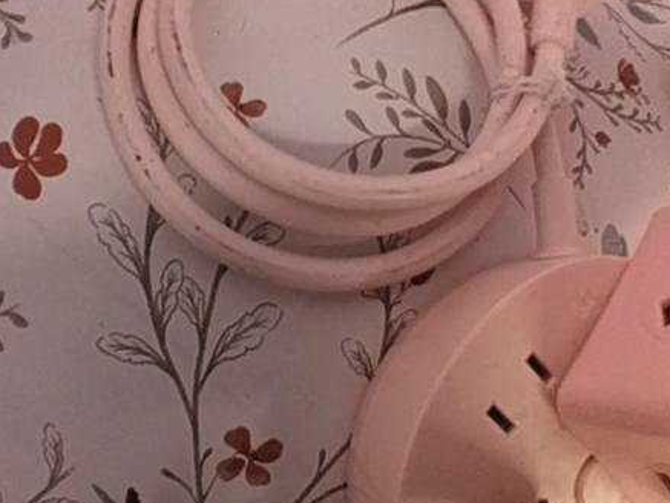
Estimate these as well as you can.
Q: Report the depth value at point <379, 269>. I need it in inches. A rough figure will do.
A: ~4 inches.
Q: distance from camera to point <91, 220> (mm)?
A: ~100 millimeters.
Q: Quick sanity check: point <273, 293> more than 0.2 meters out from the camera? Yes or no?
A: No.
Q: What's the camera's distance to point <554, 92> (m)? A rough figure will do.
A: ~0.11 meters.
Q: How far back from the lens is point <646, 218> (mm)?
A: ~146 millimeters.
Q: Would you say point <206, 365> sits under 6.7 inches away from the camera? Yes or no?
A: Yes.
